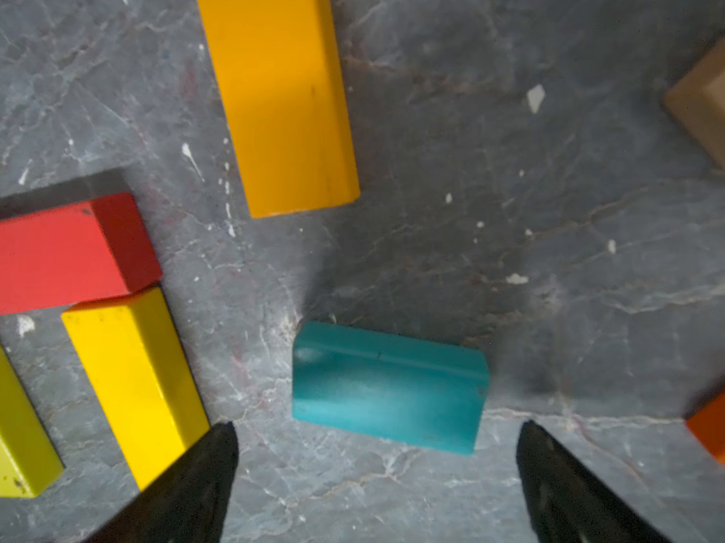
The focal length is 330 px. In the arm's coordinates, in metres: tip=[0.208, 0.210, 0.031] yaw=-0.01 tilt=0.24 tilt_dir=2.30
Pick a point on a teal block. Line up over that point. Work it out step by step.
Teal block: pixel (385, 385)
Where the gripper would land: (392, 415)
Offset right in the picture ≈ -0.002 m
Offset up in the picture ≈ 0.010 m
Picture right, in the arm's axes = (cos(yaw), sin(yaw)) = (cos(-0.01), sin(-0.01)) = (1.000, -0.010)
Picture up, in the arm's axes = (-sin(yaw), cos(yaw)) = (0.010, 1.000)
Move = offset right × picture right + offset up × picture up = -0.002 × (1.000, -0.010) + 0.010 × (0.010, 1.000) = (-0.002, 0.010) m
Target = tip + move = (0.208, 0.210) + (-0.002, 0.010) = (0.206, 0.220) m
Length of the move = √((-0.002)² + 0.010²) = 0.010 m
Already lined up (within 0.02 m)? 0.010 < 0.02, so yes
